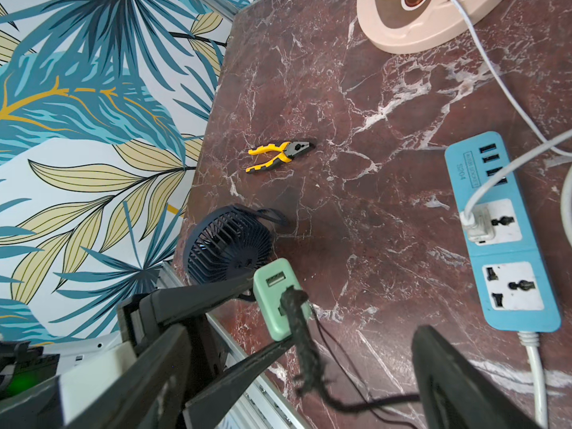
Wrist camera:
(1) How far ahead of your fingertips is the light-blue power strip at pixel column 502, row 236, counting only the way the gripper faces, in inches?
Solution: Approx. 5.0 inches
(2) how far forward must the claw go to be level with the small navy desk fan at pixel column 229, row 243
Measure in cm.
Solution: Approx. 25.6 centimetres
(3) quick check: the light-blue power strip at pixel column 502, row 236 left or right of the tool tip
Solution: Right
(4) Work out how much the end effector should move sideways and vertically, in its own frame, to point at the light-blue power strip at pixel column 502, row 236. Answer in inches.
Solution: Right by 6.8 inches, then down by 2.0 inches
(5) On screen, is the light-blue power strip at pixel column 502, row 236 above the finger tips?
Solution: Yes
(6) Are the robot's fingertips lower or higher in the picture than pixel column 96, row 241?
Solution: Lower
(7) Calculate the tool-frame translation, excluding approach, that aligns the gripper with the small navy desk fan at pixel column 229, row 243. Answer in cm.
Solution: Left by 10.5 centimetres, then down by 15.9 centimetres
